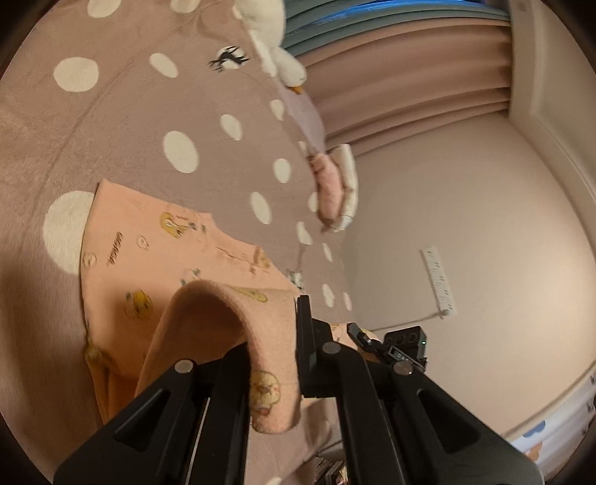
Given the white power strip and point (389, 139), return the one closer to the camera. If it isn't there, say "absent".
=> the white power strip
At which pixel can you see any curtains, and how far away, in cm? If it isn't there, say "absent".
=> (402, 90), 114 cm
At which pixel can you see a small peach garment, and how far away, in cm? If it isn't there, say "absent".
=> (156, 268), 18 cm
